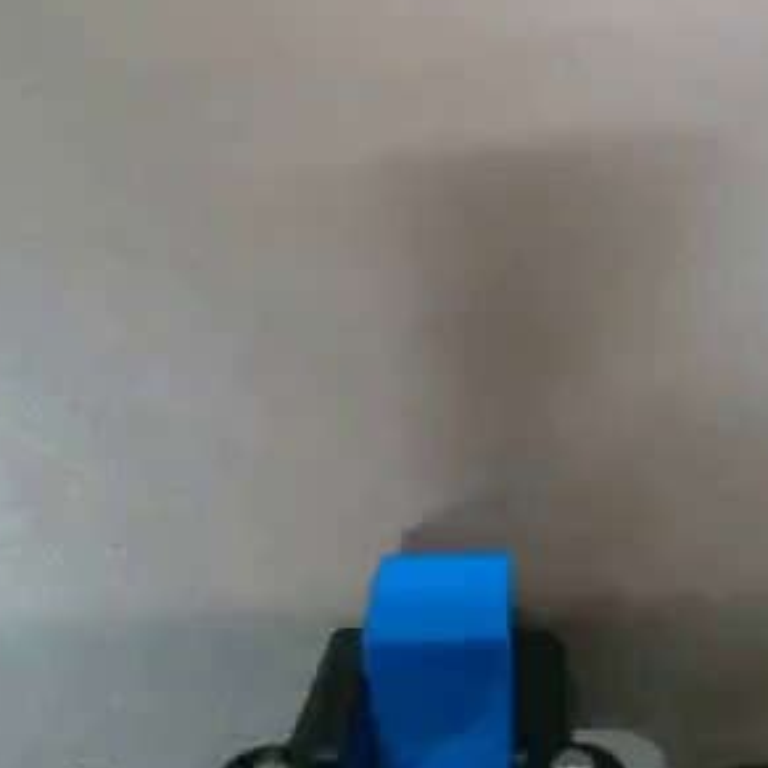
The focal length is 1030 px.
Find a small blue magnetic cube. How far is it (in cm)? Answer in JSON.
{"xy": [439, 616], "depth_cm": 13.2}
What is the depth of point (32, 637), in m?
0.160
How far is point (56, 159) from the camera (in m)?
0.135
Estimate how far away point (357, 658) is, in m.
0.138
